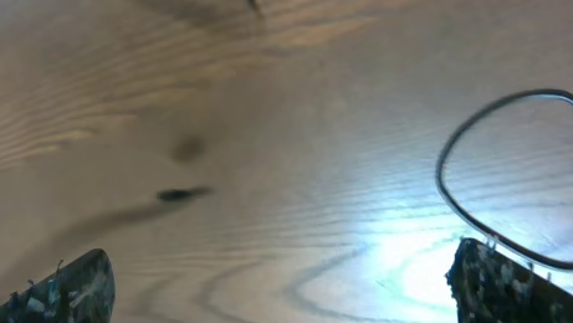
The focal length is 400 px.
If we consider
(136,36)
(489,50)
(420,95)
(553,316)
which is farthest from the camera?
(136,36)

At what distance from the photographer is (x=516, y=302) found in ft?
0.249

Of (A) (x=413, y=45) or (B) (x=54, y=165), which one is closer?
(A) (x=413, y=45)

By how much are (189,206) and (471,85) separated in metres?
0.292

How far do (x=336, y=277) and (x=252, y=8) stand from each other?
0.845 ft

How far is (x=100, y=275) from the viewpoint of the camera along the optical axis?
91 mm

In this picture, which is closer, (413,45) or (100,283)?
(100,283)

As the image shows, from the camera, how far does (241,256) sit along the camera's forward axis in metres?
0.417

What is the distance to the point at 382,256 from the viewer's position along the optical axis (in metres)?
0.359

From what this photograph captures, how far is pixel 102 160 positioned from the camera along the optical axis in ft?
1.523

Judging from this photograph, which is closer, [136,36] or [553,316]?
[553,316]

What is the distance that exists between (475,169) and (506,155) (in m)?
0.024

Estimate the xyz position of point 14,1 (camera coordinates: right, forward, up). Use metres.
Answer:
(-0.333, 0.469, 0.195)

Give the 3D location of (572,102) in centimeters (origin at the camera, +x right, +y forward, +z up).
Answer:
(19.6, 28.0, 4.1)

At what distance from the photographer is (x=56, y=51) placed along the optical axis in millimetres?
458

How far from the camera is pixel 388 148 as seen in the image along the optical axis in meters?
0.336

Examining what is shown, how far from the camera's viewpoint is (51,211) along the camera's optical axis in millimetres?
520

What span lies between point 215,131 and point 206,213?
0.291 ft

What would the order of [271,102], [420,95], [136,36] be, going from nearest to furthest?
[420,95] → [271,102] → [136,36]

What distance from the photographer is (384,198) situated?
0.347 meters

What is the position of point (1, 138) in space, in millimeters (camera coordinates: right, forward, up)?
(-387, 530, 31)

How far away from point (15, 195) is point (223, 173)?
0.343 meters

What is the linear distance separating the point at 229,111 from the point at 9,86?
330mm
